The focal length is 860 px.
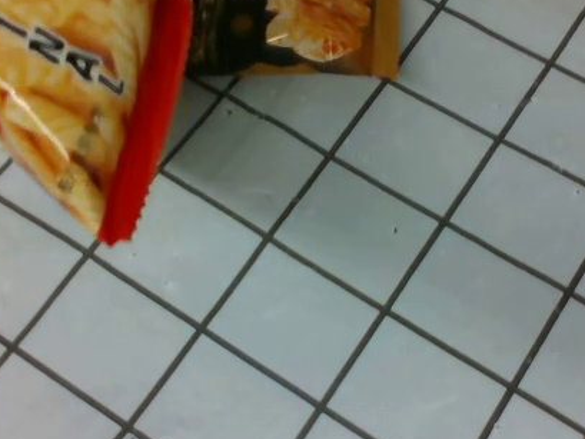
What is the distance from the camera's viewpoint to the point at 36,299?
0.962 ft

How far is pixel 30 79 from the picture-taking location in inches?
7.81

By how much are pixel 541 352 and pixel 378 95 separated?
0.365ft

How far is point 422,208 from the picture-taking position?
30.6 cm

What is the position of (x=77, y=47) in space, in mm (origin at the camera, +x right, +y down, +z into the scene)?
(-48, -39, 199)

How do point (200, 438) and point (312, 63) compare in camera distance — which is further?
point (312, 63)

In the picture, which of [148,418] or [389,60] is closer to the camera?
[148,418]

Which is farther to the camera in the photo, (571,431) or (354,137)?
(354,137)

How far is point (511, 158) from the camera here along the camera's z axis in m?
0.313

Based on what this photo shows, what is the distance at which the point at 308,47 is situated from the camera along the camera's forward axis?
0.315 meters

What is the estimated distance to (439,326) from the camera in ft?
0.940

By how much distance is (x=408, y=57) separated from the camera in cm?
33.2

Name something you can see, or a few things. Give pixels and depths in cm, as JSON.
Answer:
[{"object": "small flat brown snack packet", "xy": [292, 20], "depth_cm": 31.7}]

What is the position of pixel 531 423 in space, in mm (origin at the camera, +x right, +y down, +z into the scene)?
(75, 65, 272)

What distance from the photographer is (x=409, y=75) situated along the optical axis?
0.329 metres

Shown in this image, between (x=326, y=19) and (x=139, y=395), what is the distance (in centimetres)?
14.8

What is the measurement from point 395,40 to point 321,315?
10.7cm

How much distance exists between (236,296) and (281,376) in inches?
1.25
